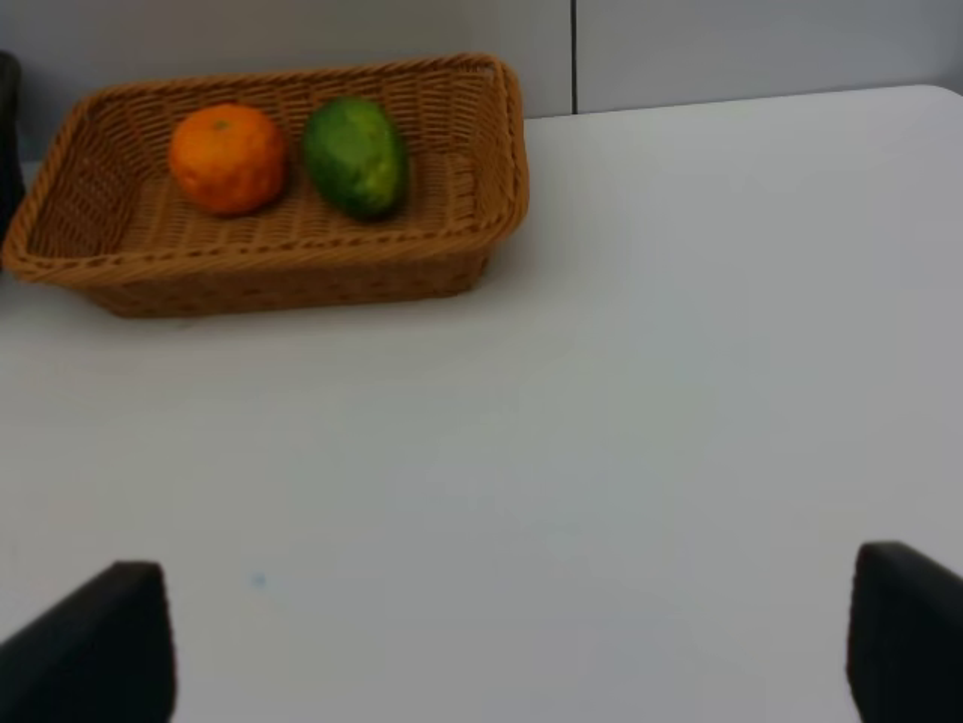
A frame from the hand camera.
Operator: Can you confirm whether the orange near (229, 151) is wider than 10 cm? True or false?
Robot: false
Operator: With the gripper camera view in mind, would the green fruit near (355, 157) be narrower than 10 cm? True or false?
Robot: true
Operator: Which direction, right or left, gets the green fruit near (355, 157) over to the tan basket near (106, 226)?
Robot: left
